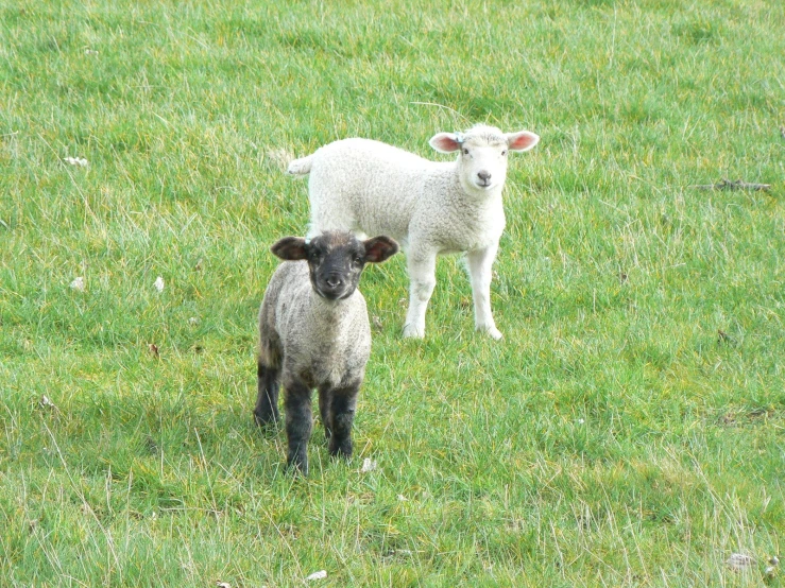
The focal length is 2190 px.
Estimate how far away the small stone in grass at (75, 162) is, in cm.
1767.2
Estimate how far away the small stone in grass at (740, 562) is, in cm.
883.6
